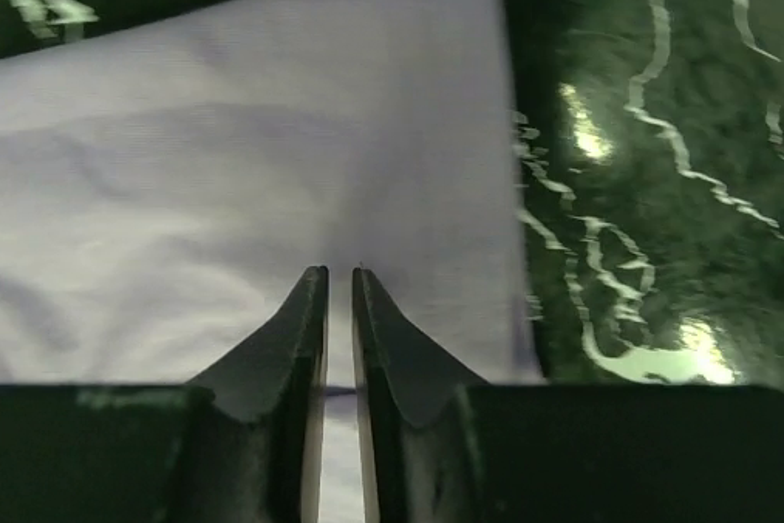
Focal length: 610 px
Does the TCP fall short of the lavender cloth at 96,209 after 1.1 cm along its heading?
Yes.
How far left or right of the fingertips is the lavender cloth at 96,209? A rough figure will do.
7 cm to the left.
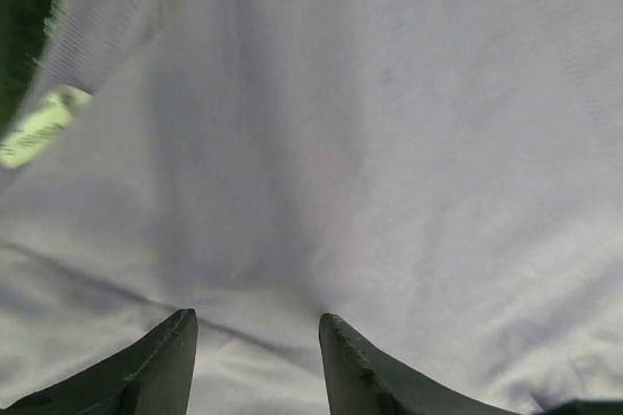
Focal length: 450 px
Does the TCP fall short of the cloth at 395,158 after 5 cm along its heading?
No.
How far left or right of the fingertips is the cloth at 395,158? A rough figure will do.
4 cm to the right.
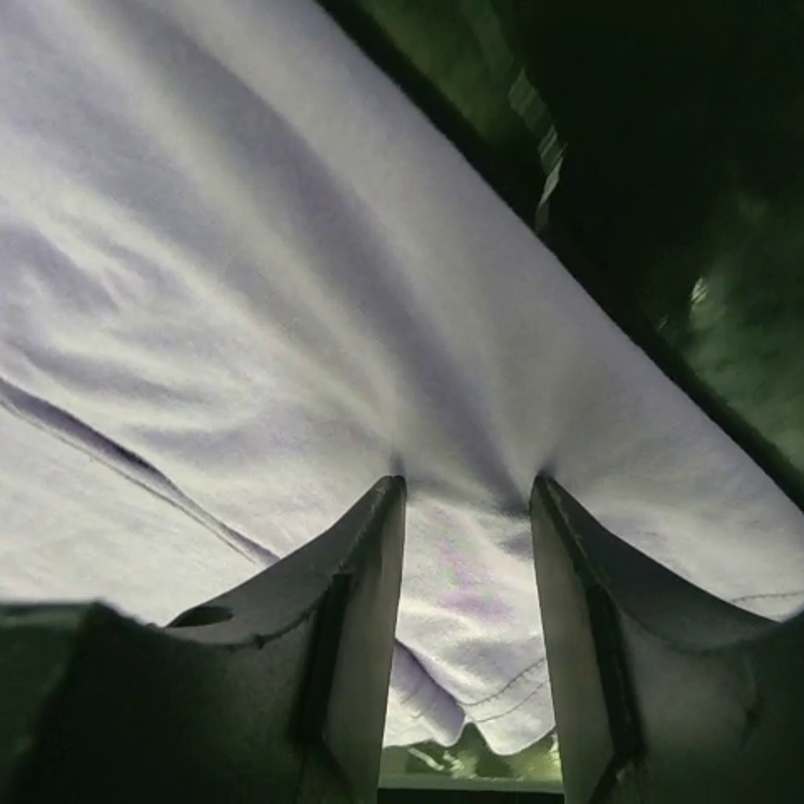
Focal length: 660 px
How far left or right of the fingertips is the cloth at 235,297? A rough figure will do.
4 cm to the left.
